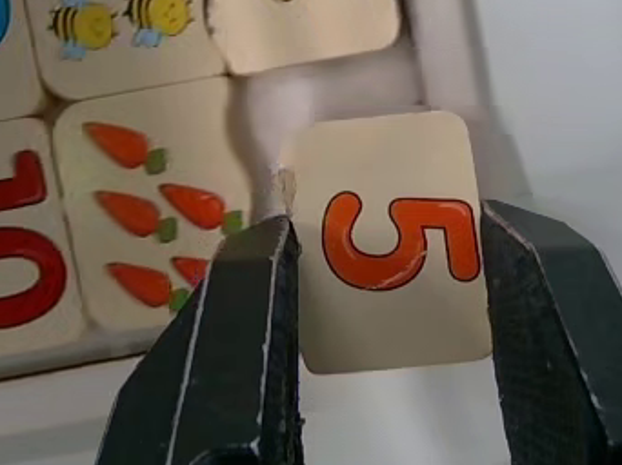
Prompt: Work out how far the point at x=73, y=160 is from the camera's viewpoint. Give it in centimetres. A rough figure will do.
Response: It's roughly 11 centimetres from the lens.

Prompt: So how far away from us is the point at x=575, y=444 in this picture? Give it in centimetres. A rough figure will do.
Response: About 7 centimetres.

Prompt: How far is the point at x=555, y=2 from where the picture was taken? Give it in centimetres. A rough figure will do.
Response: Depth: 10 centimetres.

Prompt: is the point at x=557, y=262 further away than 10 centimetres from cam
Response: no

